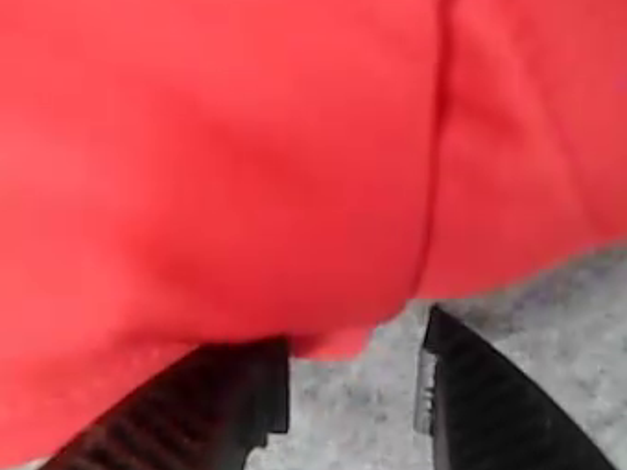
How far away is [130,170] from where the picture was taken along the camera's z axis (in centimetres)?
10.3

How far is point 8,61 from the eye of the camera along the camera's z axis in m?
0.097

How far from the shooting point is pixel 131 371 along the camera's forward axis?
0.416ft

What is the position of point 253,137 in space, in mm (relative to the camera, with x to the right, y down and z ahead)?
(-7, -12, 101)

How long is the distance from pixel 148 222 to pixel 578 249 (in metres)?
0.057

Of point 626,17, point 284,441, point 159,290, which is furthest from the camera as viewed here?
point 284,441

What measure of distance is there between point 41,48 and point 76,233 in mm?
23

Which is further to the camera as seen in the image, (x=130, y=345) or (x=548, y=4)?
(x=130, y=345)

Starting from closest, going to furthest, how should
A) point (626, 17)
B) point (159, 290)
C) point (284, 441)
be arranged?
point (626, 17) → point (159, 290) → point (284, 441)

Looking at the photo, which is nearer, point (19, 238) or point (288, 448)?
point (19, 238)

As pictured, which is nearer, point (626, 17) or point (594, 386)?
point (626, 17)

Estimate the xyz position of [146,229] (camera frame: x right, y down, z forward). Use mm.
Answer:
(-21, -1, 107)

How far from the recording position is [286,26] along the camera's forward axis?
0.095 meters

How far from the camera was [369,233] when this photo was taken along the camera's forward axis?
109mm

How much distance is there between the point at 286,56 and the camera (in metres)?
0.096

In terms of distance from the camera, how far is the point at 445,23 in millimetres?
96

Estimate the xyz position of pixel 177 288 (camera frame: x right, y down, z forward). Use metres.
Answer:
(-0.018, 0.007, 0.113)

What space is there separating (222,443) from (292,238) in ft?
0.089

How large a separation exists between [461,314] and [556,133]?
0.031 meters

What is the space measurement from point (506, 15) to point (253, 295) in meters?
0.050

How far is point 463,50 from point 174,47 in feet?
0.110

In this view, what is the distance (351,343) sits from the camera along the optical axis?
125 mm

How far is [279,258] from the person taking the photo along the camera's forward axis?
111 millimetres
